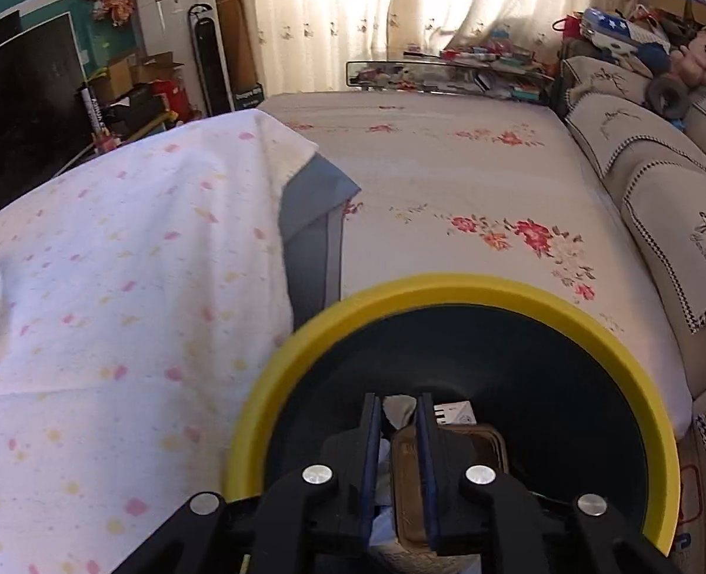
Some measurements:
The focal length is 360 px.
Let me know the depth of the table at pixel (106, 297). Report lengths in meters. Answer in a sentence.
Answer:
The camera sees the table at pixel (106, 297) at a depth of 0.174 meters.
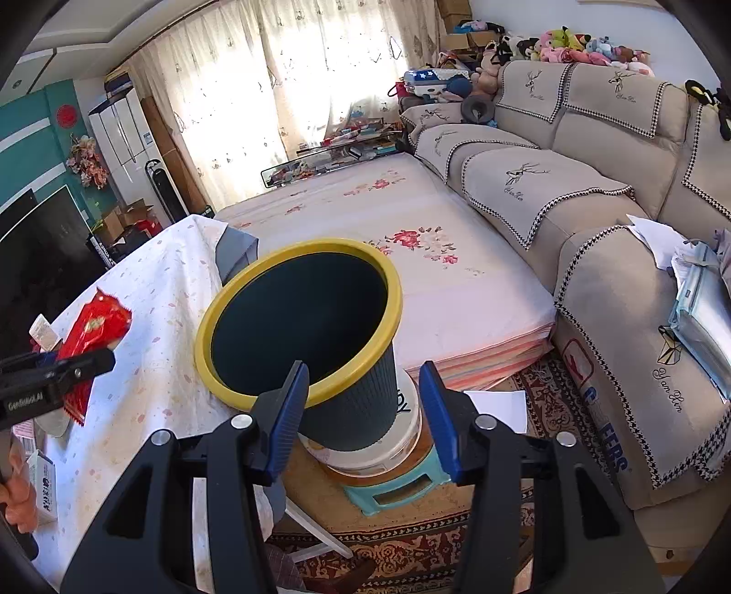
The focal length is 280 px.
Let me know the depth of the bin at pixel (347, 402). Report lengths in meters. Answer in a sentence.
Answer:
The camera sees the bin at pixel (347, 402) at a depth of 0.250 meters.
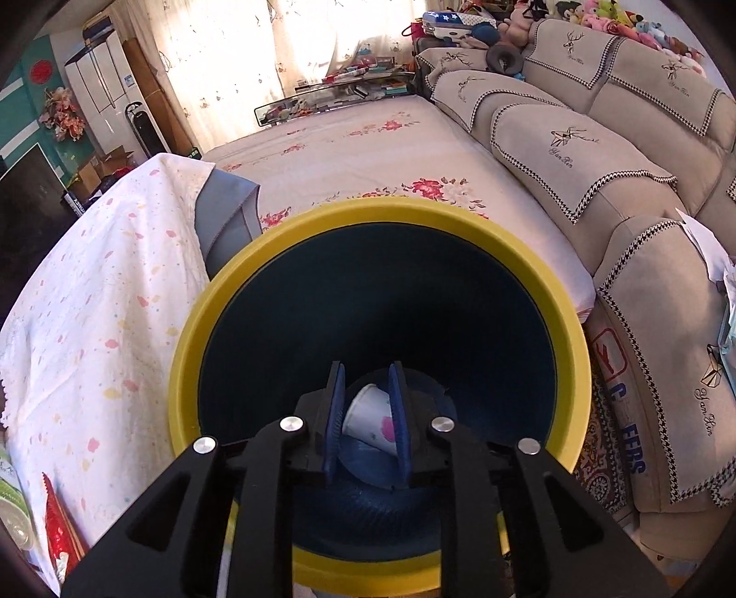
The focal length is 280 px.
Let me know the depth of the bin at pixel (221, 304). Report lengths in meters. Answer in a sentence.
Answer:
The camera sees the bin at pixel (221, 304) at a depth of 0.174 meters.
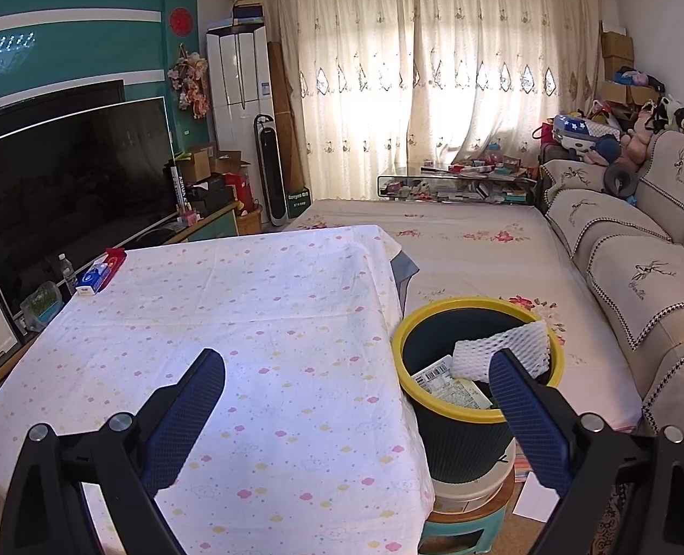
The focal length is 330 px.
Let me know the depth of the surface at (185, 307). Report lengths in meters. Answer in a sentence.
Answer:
The camera sees the surface at (185, 307) at a depth of 0.471 meters.
